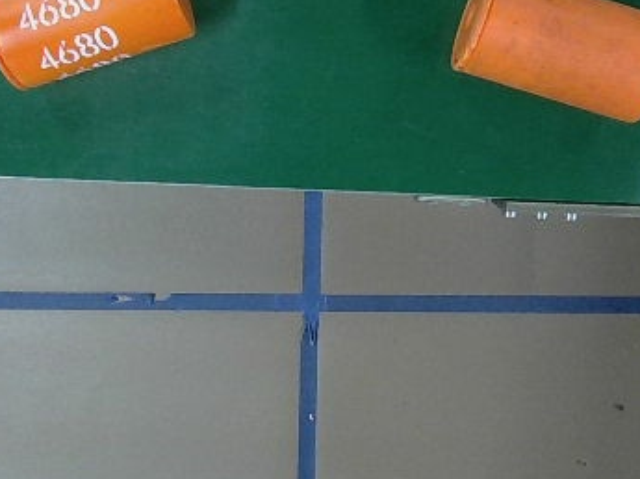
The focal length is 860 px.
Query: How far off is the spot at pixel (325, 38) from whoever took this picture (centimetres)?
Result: 38.6 centimetres.
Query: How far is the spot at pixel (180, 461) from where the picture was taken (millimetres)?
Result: 505 millimetres.
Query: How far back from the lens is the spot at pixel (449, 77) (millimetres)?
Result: 392 millimetres.
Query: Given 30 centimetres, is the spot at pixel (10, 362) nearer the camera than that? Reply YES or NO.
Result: NO.
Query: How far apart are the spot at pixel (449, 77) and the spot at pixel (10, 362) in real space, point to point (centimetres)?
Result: 29.2 centimetres.
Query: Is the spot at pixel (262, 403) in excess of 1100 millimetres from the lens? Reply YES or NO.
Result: NO.
